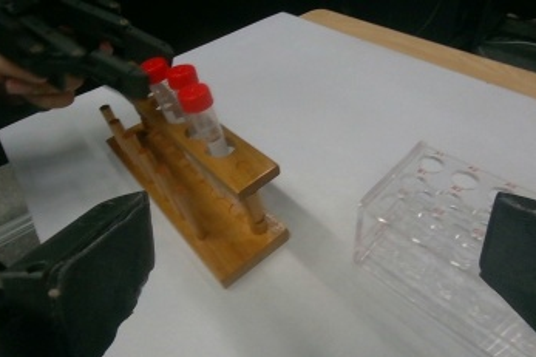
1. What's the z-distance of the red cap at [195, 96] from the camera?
About 20.6 cm.
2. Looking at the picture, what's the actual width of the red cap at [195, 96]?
About 1.9 cm.
